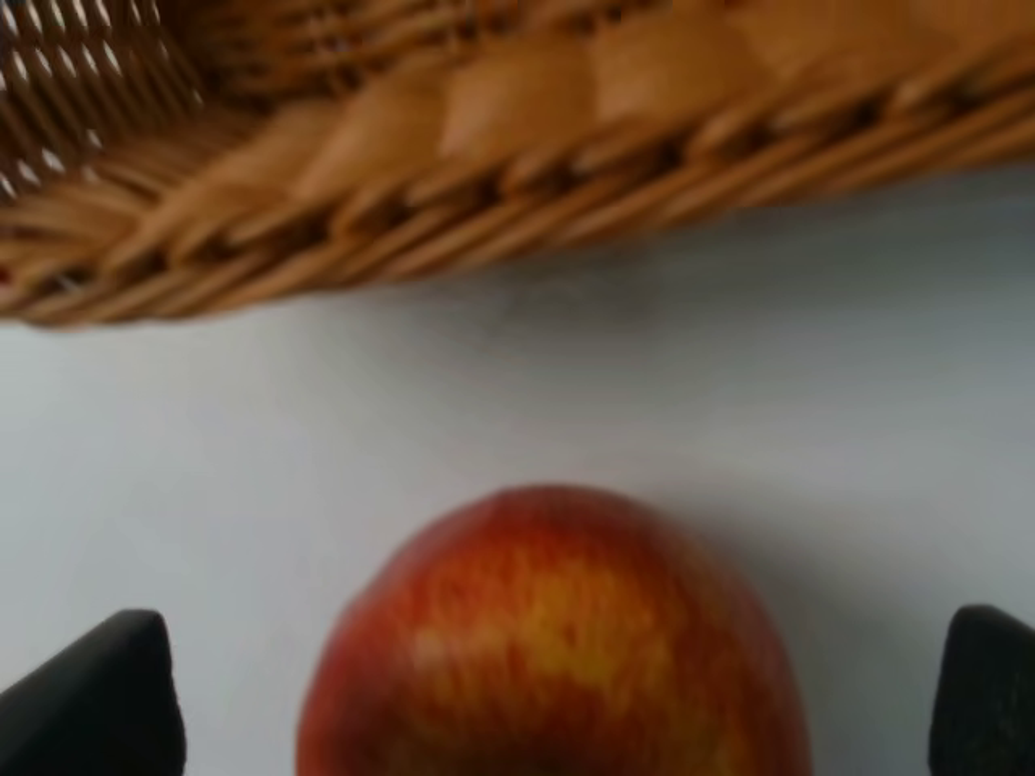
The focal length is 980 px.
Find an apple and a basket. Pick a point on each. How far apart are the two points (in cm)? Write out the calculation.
Apple: pixel (552, 634), depth ≈ 12.8 cm
Basket: pixel (191, 201), depth ≈ 14.3 cm
Difference in the image plane ≈ 7.8 cm
Depth difference = 14.3 - 12.8 = 1.5 cm
Straight-line distance = √(difference in the image plane² + depth difference²) = √(7.8² + 1.5²) = 7.9 cm
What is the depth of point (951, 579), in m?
0.20
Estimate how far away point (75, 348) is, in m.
0.22
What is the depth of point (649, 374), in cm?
20.6
